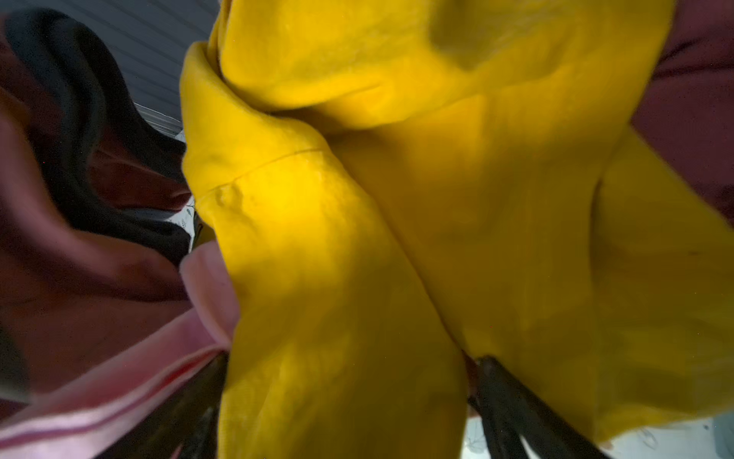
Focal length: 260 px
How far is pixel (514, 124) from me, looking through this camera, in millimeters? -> 95 mm.
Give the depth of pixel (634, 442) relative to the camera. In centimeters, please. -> Roughly 12.7 cm.
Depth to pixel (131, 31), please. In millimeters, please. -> Maybe 471 mm.
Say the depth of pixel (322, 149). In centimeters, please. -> Close to 9.4 cm.
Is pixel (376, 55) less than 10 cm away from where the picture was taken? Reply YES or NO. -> YES
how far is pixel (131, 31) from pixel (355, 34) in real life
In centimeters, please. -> Roughly 62.4 cm in a straight line.
